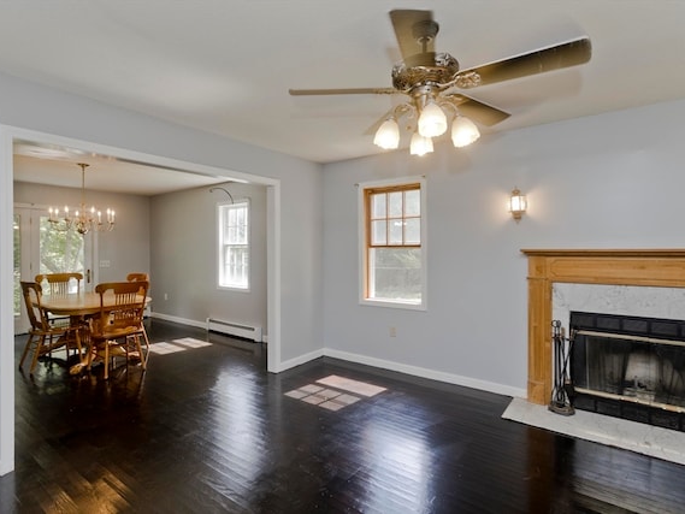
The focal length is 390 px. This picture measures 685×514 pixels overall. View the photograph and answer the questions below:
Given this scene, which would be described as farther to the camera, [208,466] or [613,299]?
[613,299]

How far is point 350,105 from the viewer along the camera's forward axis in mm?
3000

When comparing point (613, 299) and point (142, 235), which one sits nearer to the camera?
point (613, 299)

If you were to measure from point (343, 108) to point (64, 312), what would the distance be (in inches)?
143

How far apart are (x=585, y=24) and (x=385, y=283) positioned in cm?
318

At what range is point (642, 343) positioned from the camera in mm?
3252

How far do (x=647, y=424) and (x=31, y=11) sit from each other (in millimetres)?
4810

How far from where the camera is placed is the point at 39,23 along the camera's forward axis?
6.19 feet

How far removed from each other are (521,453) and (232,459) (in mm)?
1996

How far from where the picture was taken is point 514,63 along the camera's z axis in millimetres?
1703

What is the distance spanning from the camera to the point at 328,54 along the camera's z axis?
7.41ft

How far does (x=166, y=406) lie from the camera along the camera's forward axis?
3452mm

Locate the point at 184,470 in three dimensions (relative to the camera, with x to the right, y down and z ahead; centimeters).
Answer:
(-102, 137, 246)

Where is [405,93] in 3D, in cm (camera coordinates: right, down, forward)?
(30, -80, 190)

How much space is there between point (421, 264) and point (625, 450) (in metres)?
2.29

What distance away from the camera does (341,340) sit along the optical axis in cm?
501

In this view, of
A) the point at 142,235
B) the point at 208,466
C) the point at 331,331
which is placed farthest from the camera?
the point at 142,235

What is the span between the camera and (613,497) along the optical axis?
2.27m

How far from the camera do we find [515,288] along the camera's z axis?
3762 mm

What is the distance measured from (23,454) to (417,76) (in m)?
3.44

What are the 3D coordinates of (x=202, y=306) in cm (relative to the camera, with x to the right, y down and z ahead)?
(-252, 89, 687)

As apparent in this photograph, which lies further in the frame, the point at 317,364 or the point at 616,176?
the point at 317,364

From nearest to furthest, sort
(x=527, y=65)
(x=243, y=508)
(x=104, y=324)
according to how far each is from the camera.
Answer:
(x=527, y=65) < (x=243, y=508) < (x=104, y=324)
